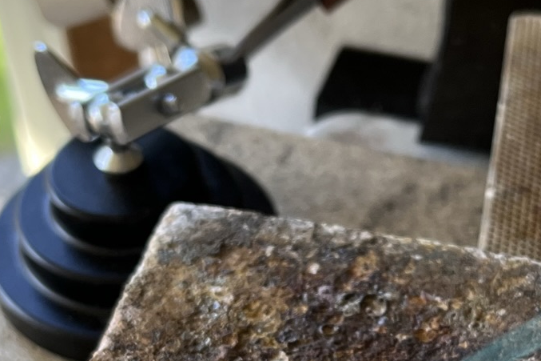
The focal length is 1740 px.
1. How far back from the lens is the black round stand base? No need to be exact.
41 cm
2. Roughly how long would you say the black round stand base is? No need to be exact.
6 cm
